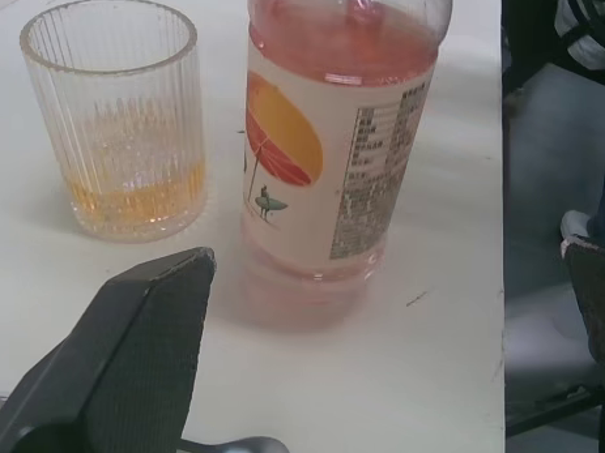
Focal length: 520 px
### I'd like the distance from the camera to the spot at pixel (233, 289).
9.6 inches

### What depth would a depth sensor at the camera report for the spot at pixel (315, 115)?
6.2 inches

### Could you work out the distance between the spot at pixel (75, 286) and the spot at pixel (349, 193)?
5.5 inches

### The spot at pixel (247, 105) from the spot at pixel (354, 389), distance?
4.7 inches

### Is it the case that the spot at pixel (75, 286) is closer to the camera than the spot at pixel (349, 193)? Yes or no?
No

